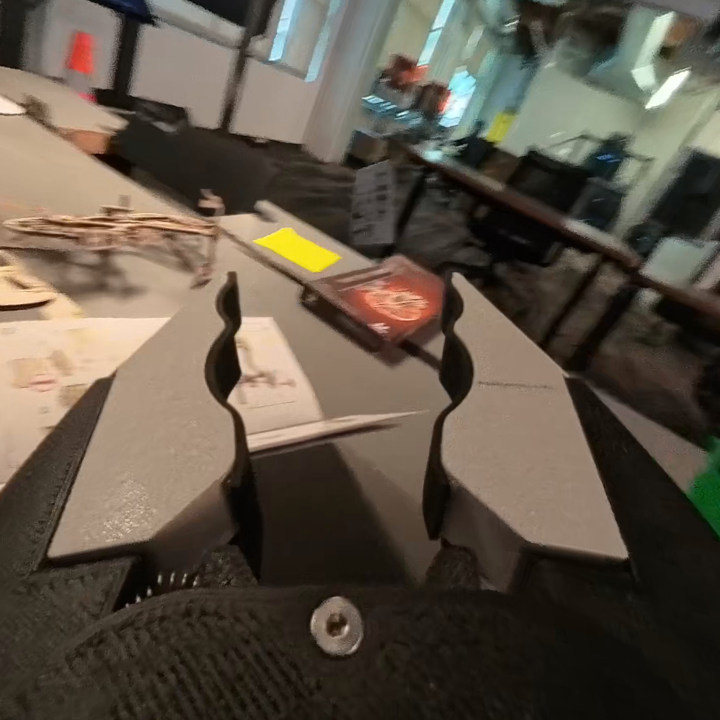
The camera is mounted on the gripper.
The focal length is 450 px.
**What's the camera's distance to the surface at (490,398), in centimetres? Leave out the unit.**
8.8

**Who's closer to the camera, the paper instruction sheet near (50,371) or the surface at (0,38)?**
paper instruction sheet near (50,371)

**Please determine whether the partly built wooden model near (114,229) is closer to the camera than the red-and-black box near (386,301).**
yes

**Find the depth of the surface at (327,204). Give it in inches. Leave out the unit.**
138.0

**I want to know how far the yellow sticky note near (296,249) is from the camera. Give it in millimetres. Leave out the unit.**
514

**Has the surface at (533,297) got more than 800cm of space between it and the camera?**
no

